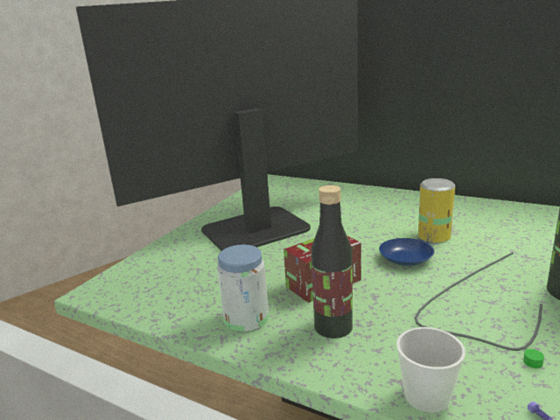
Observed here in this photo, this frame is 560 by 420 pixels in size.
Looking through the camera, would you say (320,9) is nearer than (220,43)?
No

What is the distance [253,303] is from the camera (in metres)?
0.738

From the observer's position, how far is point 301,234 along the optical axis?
108.4 cm

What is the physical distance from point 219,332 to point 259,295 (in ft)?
0.307

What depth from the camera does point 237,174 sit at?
1.048 m

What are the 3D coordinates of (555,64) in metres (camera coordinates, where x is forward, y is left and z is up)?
(1.037, -0.582, 0.309)

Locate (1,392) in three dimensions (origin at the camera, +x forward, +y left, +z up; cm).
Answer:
(31.7, 18.7, -12.3)

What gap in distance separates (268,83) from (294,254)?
0.397 m

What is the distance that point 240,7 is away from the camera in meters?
0.939

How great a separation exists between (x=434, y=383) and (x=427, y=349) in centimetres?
6.7

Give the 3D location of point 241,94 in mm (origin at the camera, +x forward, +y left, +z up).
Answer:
(996, 80, 239)

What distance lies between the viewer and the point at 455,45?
1.116 m

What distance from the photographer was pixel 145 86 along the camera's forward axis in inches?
35.25

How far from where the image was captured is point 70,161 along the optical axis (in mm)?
2714

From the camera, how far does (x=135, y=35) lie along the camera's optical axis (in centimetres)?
86.0

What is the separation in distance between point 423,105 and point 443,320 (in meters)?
0.624

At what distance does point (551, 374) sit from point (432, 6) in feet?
2.713

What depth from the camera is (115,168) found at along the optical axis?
914 millimetres
